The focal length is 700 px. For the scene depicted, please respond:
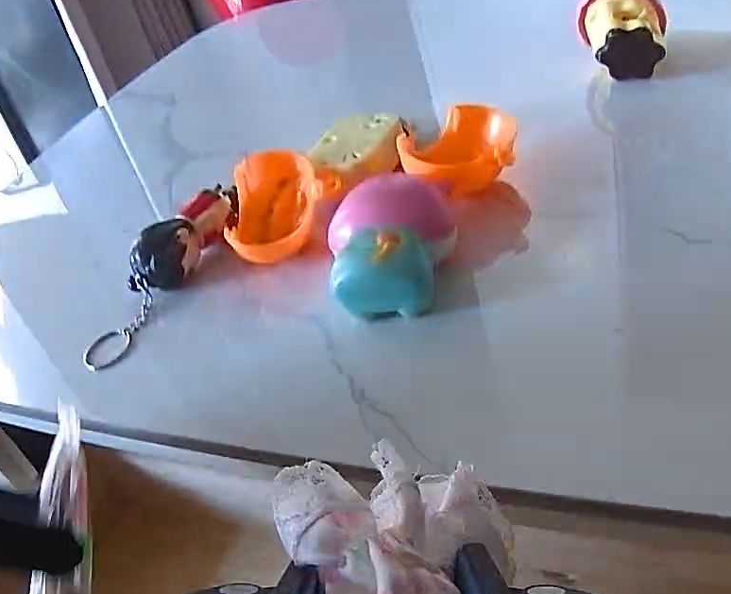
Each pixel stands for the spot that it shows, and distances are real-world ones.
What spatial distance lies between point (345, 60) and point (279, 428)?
14.21 inches

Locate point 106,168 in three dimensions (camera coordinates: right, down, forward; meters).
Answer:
(-0.186, -0.096, 0.482)

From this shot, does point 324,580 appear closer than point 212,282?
Yes

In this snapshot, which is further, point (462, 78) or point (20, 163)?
point (20, 163)

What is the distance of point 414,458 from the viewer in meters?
0.208

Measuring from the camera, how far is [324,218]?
30.5cm

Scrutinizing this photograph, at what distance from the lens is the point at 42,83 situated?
152.5cm

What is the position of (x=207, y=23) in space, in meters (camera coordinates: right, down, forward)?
(-0.382, -0.673, 1.600)

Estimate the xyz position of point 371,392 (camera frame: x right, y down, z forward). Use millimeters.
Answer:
(2, 32, 234)

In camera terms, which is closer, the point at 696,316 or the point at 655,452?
the point at 655,452

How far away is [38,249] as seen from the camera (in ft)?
1.345

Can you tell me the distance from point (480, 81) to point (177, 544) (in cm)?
34.0

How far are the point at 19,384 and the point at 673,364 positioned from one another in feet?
0.905

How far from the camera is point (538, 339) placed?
0.232 m

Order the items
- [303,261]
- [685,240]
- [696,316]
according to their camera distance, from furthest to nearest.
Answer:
[303,261]
[685,240]
[696,316]

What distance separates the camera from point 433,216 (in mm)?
260

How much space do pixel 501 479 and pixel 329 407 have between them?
6.7 cm

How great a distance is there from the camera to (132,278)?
0.322 meters

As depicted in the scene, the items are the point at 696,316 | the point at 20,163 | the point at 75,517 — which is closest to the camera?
the point at 75,517

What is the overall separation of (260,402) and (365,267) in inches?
2.36

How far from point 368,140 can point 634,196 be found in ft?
0.399

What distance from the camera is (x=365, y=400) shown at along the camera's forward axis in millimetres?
232

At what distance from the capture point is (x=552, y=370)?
8.64 inches
